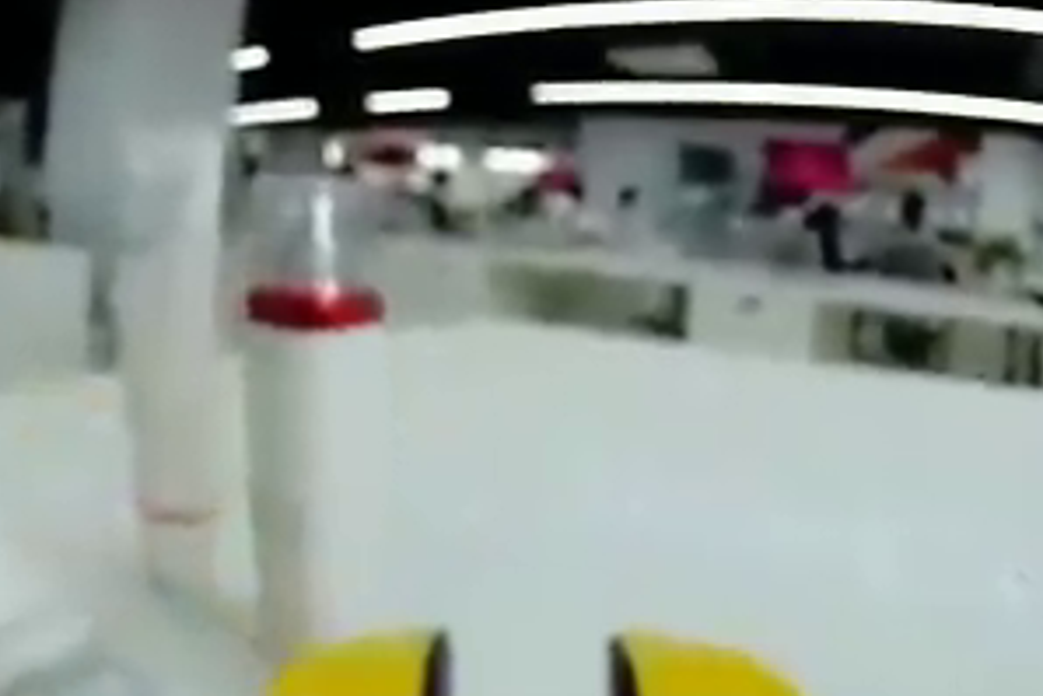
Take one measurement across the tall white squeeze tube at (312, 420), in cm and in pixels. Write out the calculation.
True size ≈ 4.6 cm
Edges: (250, 423), (390, 417)
Size in the image = √((390 − 250)² + (423 − 417)²) = 140 px
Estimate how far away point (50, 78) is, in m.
4.09
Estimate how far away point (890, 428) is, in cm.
58.3
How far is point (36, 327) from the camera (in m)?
1.68
